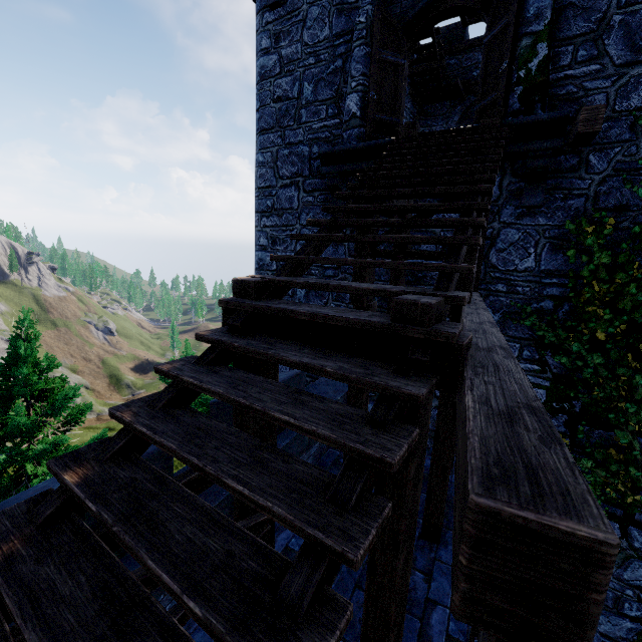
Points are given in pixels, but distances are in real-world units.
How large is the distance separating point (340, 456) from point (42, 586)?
606 centimetres

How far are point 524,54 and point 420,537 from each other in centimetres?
799

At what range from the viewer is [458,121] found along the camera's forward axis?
13.2 m

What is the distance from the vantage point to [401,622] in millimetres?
2557

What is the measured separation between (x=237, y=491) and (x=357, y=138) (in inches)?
296

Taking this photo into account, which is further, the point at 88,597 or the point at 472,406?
the point at 88,597

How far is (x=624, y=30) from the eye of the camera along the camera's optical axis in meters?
4.80

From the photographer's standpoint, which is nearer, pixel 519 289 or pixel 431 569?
pixel 431 569

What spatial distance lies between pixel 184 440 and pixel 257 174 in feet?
29.0

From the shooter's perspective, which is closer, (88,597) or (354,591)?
(88,597)

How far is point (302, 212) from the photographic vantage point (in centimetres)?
839

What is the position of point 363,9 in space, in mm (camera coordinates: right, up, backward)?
(890, 6500, -6699)

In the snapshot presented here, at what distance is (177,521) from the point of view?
1479 mm

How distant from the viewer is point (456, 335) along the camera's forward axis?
1.78 metres

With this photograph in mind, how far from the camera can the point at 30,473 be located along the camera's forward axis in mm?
11258

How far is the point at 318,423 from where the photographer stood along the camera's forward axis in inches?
63.4

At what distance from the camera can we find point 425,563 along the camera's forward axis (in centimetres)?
457

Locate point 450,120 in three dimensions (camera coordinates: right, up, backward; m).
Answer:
(5.34, 8.23, -13.20)

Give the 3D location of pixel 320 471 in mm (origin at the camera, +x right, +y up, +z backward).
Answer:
(-2, -737, -1566)

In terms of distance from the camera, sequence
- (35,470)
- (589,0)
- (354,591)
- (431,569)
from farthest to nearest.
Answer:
(35,470) > (589,0) > (431,569) > (354,591)

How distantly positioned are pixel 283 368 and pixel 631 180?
8314mm

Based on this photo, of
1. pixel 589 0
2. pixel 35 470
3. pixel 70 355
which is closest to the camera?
pixel 589 0

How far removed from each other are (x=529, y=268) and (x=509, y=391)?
555 centimetres
